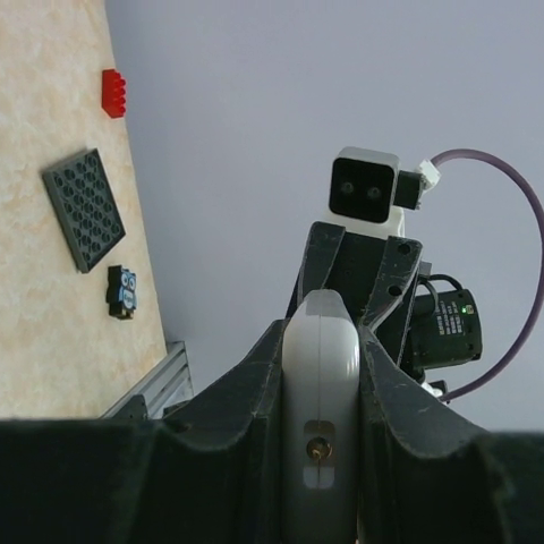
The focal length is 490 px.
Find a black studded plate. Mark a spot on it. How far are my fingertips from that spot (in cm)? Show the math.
Where the fingertips would meet: at (319, 336), depth ≈ 14.9 cm
Black studded plate: at (76, 180), depth ≈ 60.8 cm
Ahead = object depth - fingertip depth = 60.8 - 14.9 = 45.9 cm
Right of the fingertips ≈ -30.3 cm
Down from the fingertips ≈ -13.3 cm
Distance = √(ahead² + right² + down²) = √(45.9² + (-30.3)² + (-13.3)²) = 56.6 cm
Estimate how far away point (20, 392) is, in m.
0.473
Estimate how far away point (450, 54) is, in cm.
81.3
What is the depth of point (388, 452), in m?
0.074
